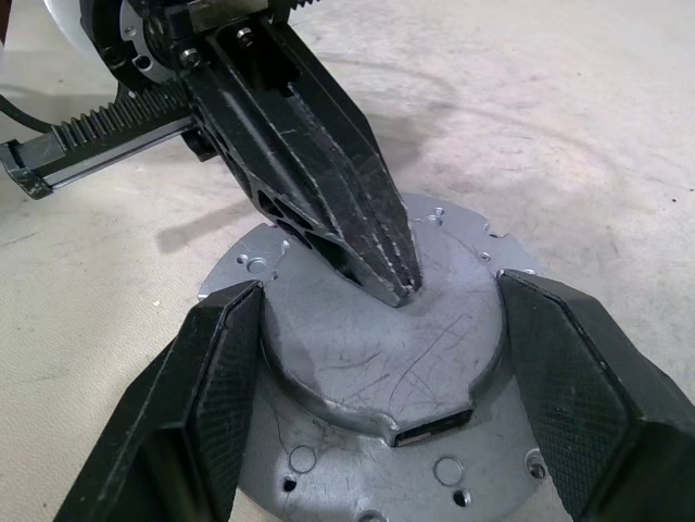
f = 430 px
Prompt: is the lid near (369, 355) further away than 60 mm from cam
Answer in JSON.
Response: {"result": true}

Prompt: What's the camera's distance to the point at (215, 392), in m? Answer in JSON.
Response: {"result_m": 0.067}

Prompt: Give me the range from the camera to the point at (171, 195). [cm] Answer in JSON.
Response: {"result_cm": 17.9}

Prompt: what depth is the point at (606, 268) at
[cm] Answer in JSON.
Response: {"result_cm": 15.1}

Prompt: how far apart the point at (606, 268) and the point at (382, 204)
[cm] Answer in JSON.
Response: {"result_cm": 10.1}

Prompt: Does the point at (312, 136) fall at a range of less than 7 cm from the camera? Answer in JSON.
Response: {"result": false}

